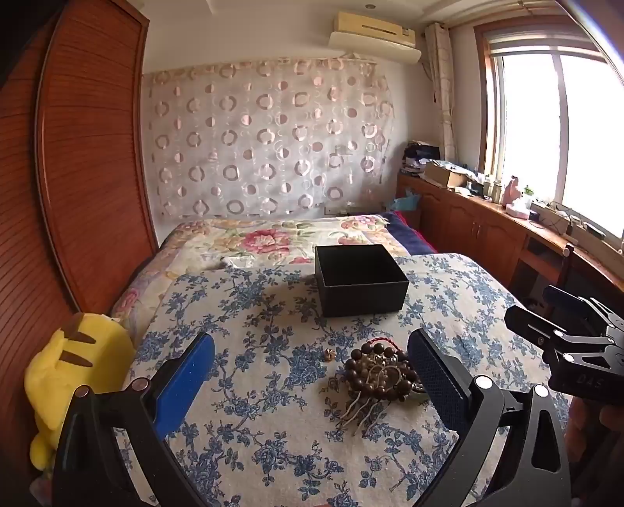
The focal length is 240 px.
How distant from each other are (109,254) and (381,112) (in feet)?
7.639

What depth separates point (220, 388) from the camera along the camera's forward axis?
238mm

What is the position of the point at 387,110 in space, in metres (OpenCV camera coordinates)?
(0.719, -1.475, 1.849)

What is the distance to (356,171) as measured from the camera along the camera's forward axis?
6.914ft

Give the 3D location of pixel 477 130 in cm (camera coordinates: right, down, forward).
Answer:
(142.5, -116.4, 145.3)

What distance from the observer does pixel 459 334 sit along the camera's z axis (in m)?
0.303

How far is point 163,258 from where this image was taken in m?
0.993

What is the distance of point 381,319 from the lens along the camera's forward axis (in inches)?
13.55

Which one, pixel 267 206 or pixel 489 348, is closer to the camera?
pixel 489 348

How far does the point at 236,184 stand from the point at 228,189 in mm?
82

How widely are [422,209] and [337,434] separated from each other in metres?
2.053

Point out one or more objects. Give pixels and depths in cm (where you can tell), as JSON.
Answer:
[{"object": "yellow plush toy", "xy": [74, 374]}, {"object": "blue-flowered bedspread", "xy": [272, 429], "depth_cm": 20.0}, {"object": "wooden wardrobe", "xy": [85, 175]}]

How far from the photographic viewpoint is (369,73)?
164.5cm

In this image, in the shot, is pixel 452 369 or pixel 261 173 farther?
pixel 261 173

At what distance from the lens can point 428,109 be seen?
187.8 centimetres

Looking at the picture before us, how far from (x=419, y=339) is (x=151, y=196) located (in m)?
2.454

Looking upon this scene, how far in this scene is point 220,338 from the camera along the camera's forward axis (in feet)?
1.011
